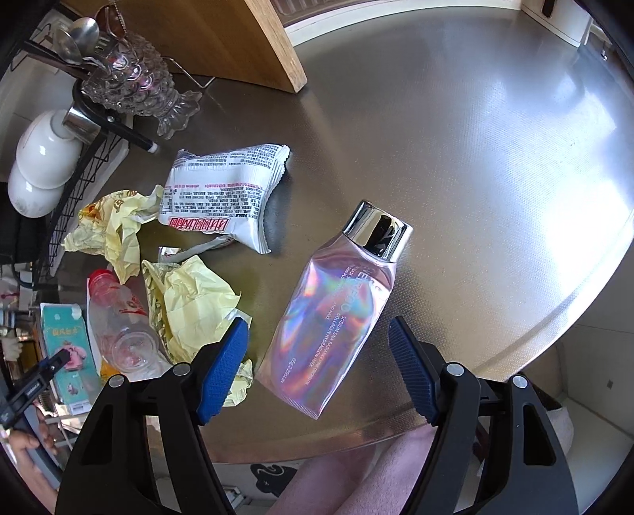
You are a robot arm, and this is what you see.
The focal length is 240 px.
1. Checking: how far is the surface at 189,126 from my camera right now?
Depth: 0.204 metres.
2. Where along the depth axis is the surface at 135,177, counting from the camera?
0.221 metres or so.
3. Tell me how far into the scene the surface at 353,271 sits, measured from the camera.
About 0.125 metres from the camera.
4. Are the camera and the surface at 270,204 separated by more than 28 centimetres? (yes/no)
no
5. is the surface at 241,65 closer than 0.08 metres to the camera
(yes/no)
no
